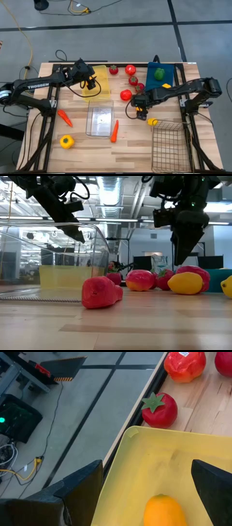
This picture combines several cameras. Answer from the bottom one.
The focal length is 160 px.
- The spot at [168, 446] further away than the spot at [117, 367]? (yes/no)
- No
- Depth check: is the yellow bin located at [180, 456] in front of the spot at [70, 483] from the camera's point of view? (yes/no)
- No
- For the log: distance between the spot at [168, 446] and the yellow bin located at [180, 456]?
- 1.1 in
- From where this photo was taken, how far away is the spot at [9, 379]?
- 88.6 in
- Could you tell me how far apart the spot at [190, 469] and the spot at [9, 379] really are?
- 105.0 in
